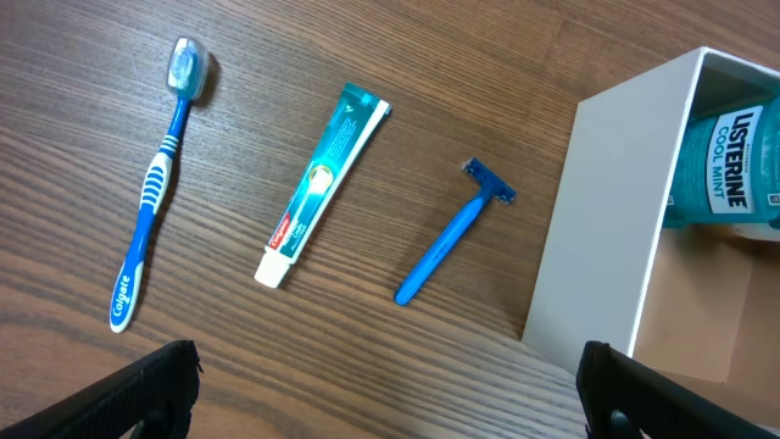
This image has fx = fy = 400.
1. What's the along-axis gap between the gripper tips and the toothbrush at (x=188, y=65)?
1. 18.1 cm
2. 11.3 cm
1
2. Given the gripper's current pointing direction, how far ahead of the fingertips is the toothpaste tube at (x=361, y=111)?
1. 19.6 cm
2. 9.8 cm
1
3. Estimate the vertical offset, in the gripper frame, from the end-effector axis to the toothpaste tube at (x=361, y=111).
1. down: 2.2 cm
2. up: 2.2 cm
2
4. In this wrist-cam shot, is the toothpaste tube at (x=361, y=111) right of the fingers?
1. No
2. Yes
1
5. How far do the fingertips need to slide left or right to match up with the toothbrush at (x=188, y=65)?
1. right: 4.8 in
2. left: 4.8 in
2
